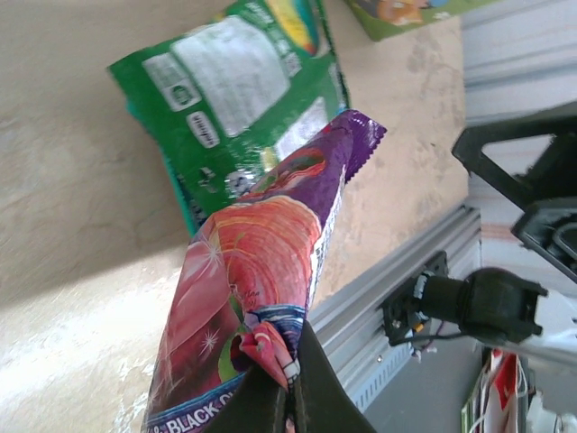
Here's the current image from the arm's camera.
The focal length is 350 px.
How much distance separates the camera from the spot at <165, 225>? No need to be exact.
24 centimetres.
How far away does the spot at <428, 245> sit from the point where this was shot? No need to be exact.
56 centimetres.
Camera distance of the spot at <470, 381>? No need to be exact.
74 centimetres.
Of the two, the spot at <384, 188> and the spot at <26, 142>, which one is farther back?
The spot at <384, 188>.
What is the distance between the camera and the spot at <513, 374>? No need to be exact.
74 centimetres.
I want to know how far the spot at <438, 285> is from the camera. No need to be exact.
49 centimetres.
